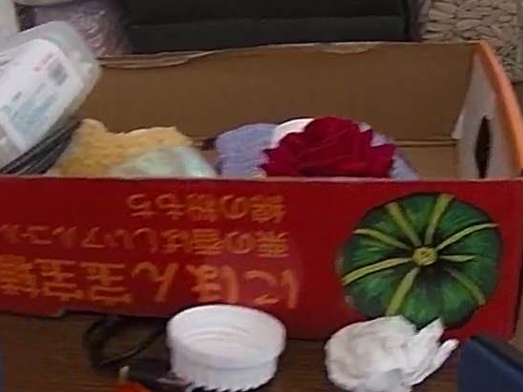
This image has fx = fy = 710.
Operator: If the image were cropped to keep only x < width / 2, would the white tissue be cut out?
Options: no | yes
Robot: yes
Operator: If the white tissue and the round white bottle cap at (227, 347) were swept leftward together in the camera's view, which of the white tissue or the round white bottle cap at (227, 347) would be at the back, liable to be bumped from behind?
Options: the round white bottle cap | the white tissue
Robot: the white tissue
